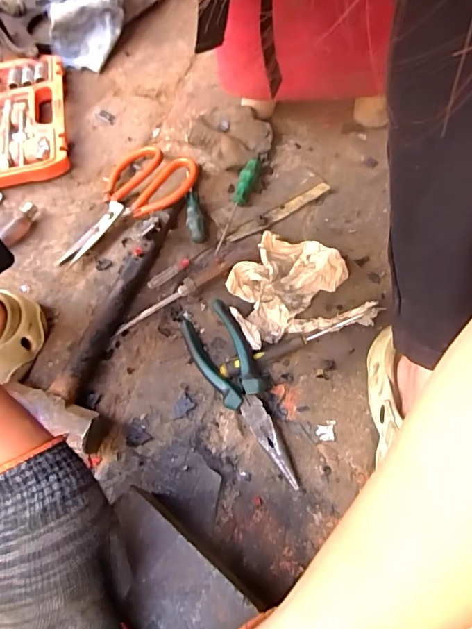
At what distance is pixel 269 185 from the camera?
56.6cm

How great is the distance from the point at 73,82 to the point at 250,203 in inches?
15.08

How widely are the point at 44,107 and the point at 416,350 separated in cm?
62.7

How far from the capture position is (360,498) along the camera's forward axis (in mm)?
179

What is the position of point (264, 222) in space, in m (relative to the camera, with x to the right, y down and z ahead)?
(0.034, -0.108, 0.537)

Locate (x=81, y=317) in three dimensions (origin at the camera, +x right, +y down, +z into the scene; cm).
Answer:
(-16.6, 0.3, 49.1)

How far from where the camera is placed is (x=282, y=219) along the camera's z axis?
1.770 feet

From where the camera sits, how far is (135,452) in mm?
416

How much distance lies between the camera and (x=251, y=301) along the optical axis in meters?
0.486

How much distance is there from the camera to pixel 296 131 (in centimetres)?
61.6

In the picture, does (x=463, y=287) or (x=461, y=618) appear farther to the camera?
(x=463, y=287)

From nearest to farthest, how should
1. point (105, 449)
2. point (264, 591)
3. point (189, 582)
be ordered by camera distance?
point (189, 582) < point (264, 591) < point (105, 449)

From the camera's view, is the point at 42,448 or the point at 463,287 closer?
the point at 463,287

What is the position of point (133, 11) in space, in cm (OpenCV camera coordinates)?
(-16.5, -48.7, 73.3)

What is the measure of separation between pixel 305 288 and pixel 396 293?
0.186m

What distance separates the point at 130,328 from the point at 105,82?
44.8 centimetres

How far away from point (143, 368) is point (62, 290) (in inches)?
5.61

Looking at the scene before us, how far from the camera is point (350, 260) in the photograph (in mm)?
496

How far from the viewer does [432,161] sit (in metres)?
0.196

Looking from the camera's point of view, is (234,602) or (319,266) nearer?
(234,602)

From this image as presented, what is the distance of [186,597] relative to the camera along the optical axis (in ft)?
1.007

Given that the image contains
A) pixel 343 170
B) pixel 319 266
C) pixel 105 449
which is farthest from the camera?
pixel 343 170

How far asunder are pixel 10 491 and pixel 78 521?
0.043m
